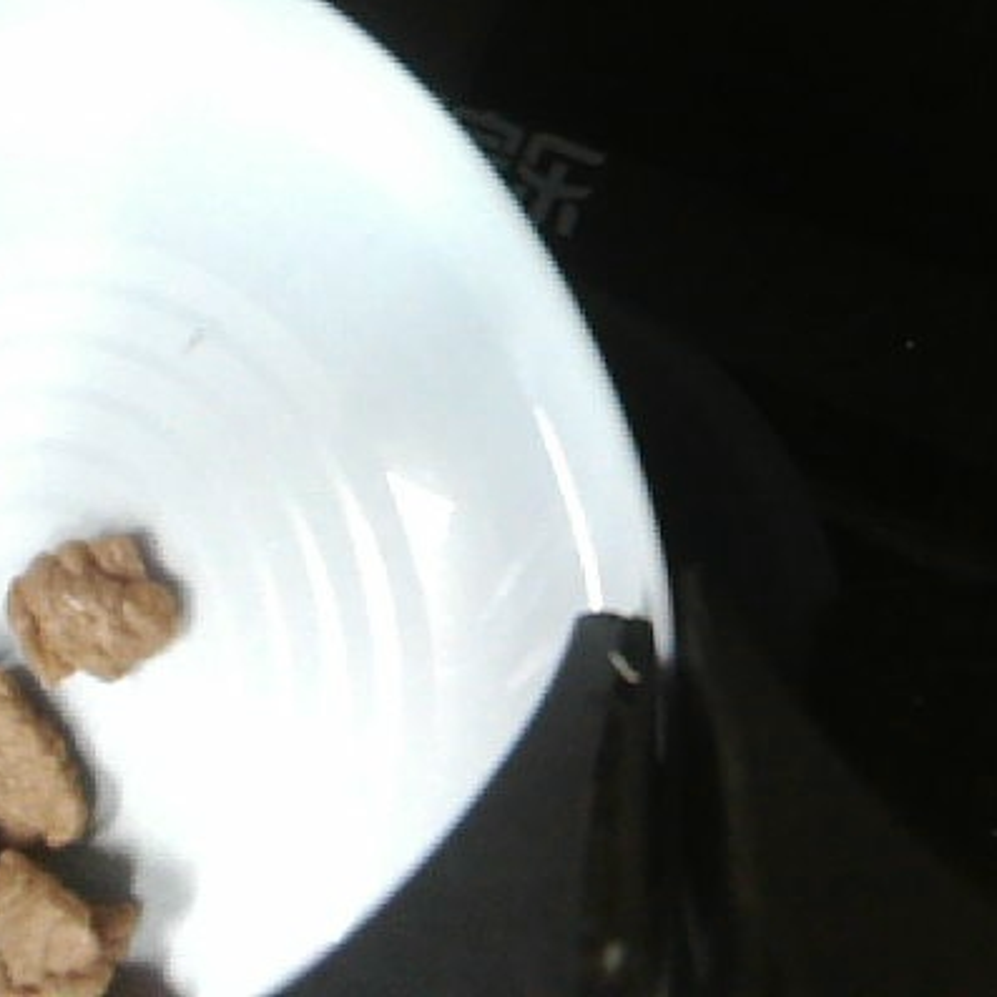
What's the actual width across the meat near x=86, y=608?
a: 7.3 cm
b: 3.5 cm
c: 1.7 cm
c
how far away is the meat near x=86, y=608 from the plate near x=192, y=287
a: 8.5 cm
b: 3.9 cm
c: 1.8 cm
b
